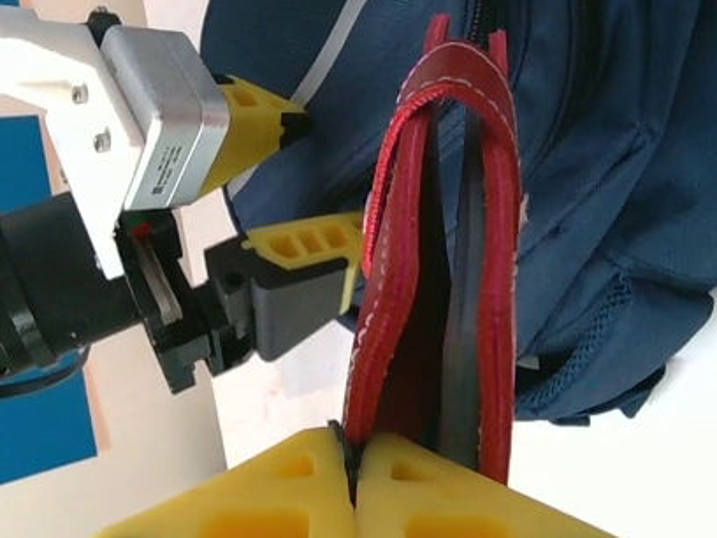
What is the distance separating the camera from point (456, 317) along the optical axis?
0.099 meters

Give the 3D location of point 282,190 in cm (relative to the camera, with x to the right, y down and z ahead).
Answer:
(-3.7, -3.8, 33.5)

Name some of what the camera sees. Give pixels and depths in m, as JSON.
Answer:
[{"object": "pouch", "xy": [431, 255], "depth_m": 0.103}]

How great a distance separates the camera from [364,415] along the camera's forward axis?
3.47 inches

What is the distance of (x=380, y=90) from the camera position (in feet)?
0.864

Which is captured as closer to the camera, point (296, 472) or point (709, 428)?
point (296, 472)

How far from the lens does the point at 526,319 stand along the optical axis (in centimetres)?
26.5

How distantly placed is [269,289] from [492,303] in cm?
14.5

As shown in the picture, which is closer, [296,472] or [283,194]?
[296,472]

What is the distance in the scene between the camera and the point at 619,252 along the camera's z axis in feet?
0.789

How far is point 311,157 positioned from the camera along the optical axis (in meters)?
0.310

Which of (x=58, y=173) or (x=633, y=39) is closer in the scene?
(x=633, y=39)

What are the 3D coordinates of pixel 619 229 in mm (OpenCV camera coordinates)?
(90, -14, 239)

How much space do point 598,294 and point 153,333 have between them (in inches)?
6.26

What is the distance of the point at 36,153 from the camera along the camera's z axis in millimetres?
819

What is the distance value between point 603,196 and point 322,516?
18.0 cm

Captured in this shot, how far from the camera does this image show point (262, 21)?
12.81 inches

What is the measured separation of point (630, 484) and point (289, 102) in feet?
0.765
